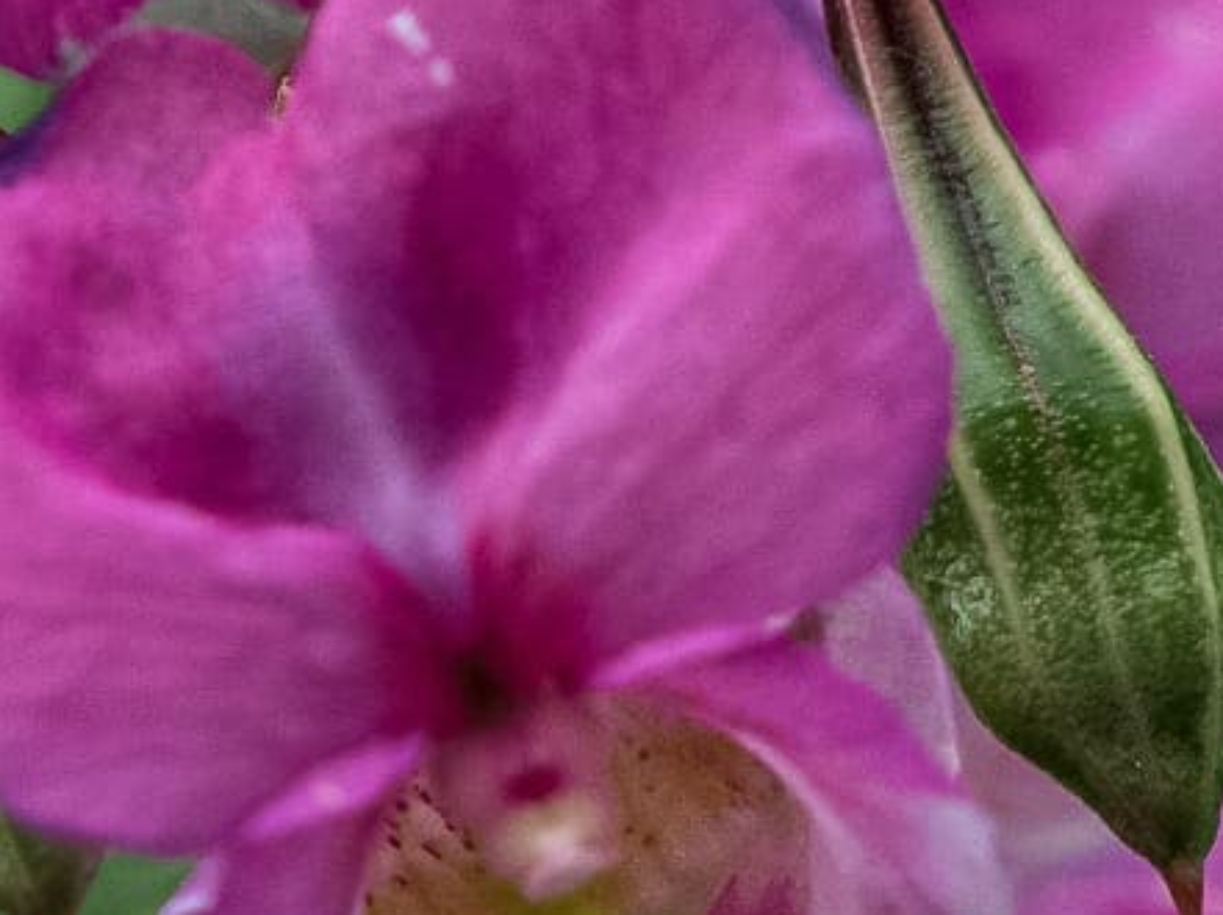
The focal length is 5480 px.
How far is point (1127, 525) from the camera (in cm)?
11.3
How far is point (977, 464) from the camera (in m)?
0.113
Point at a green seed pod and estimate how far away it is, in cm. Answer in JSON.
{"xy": [1041, 433], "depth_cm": 11.3}
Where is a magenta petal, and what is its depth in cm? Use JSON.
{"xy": [103, 492], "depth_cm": 11.0}
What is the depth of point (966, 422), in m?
0.113
